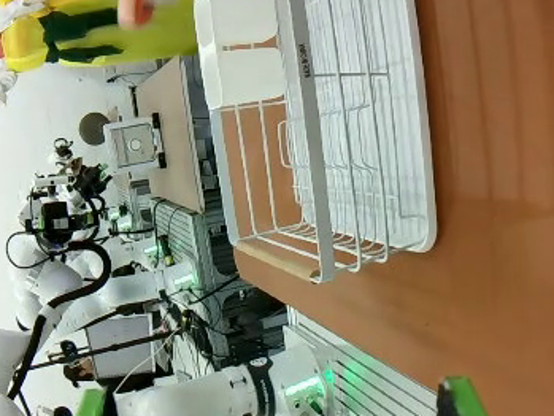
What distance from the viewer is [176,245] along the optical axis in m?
2.395

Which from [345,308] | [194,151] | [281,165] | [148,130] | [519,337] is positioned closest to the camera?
[519,337]

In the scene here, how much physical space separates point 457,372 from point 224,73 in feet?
1.510

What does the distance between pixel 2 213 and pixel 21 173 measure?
0.341m

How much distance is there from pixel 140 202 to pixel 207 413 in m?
2.371

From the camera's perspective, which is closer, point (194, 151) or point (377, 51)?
point (377, 51)

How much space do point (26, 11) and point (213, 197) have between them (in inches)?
58.03

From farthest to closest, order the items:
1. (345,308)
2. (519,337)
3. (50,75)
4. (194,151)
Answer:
(50,75)
(194,151)
(345,308)
(519,337)

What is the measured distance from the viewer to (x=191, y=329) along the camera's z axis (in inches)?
92.70

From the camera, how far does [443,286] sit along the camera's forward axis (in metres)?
0.585

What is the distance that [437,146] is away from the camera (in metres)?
0.567

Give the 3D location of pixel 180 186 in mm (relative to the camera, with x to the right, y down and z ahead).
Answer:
(-392, -90, 2313)

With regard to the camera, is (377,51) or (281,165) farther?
(281,165)

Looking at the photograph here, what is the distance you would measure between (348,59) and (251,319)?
5.622 ft

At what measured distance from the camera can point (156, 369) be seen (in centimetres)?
305.6

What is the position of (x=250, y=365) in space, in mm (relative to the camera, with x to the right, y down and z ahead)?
(-54, 313, 1111)

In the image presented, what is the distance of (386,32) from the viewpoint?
2.019 feet

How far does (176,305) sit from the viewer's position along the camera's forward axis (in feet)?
7.502

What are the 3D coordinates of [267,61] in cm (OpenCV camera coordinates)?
(-1.3, -19.5, 74.8)

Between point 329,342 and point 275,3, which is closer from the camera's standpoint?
point 275,3

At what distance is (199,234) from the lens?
2.132 m

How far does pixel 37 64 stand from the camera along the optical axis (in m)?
2.692

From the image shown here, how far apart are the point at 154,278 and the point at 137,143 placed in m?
0.687
